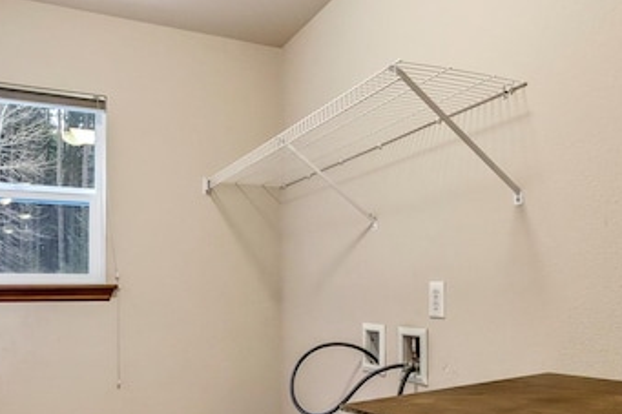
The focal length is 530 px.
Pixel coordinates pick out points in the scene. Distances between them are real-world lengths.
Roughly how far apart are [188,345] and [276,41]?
1589 mm

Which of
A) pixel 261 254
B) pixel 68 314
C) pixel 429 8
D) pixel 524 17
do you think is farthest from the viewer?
pixel 261 254

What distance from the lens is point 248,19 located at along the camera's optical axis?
2543 millimetres

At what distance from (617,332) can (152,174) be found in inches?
76.5

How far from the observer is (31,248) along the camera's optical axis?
2.21 meters

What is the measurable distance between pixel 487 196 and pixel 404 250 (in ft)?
1.29

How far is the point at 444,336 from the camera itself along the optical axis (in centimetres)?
164

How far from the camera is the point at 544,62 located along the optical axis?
1.44m

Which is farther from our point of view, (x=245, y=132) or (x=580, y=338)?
(x=245, y=132)

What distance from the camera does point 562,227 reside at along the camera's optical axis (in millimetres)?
1341

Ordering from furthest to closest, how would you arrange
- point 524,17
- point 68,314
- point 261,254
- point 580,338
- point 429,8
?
1. point 261,254
2. point 68,314
3. point 429,8
4. point 524,17
5. point 580,338

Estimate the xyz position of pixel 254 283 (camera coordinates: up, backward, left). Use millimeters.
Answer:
(-397, -2617, 293)

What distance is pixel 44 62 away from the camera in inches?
90.6

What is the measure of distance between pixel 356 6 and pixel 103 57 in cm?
115

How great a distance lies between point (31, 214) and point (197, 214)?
29.2 inches

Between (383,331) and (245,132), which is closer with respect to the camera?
(383,331)

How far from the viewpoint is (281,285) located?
267 centimetres

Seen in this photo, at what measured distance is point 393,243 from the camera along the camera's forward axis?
1907 millimetres

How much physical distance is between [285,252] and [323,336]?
54 centimetres

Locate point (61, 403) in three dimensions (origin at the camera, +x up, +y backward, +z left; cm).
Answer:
(-86, -212, 109)

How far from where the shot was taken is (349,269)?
2134 mm

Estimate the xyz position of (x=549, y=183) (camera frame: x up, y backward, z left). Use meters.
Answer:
(0.05, -1.38, -0.59)

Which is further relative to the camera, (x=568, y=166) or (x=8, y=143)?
(x=8, y=143)
